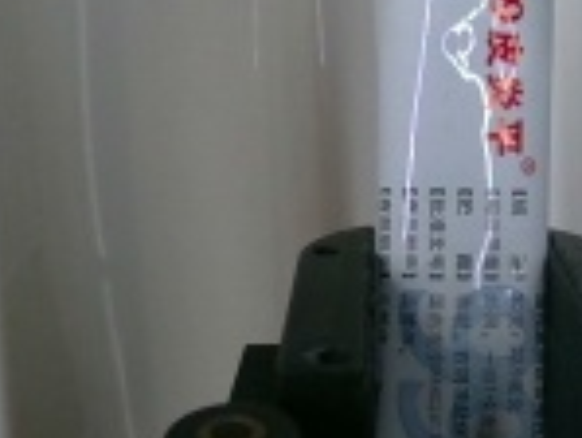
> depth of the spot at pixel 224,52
19.8 centimeters.
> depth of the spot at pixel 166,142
20.1 centimeters.
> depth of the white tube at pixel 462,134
8.2 centimeters.
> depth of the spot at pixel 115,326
20.4 centimeters.
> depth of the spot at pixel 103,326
20.5 centimeters.
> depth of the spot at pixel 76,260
20.5 centimeters.
